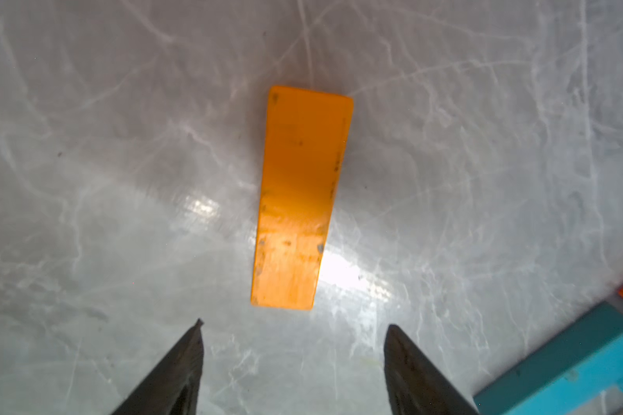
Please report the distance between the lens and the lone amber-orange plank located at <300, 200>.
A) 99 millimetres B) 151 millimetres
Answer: A)
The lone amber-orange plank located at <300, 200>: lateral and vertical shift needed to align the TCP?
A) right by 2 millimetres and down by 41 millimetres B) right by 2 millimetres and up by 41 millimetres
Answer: B)
